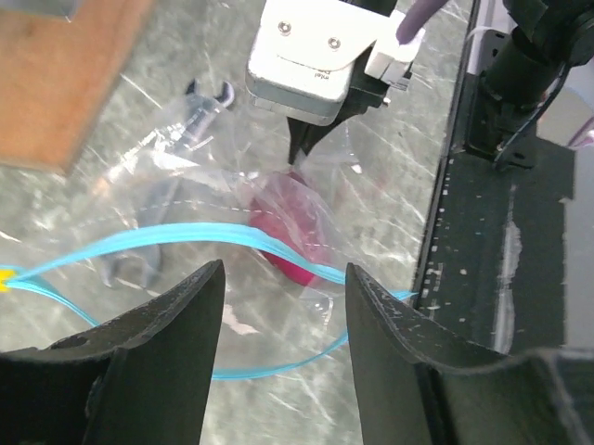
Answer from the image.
Estimate depth: pixel (342, 23). Roughly is fine. Reply in plain English. Around 162 millimetres.
What's the camera depth reading for pixel (91, 222)? Roughly is fine. Reply in plain English. The camera is 320 millimetres from pixel (91, 222).
Check whether the distance from the camera to pixel (363, 371) is below 200 millimetres. yes
What's the camera depth reading for pixel (137, 158)? Roughly is fine. Reply in plain English. Looks like 349 millimetres.
How far away does pixel (227, 355) sit from the point where this was shot? Roughly is fine. Reply in plain English. Pixel (227, 355) sits about 283 millimetres away.
Now find how far pixel (17, 251) is from pixel (137, 158). Roughly is fine. Reply in plain English. Approximately 117 millimetres.
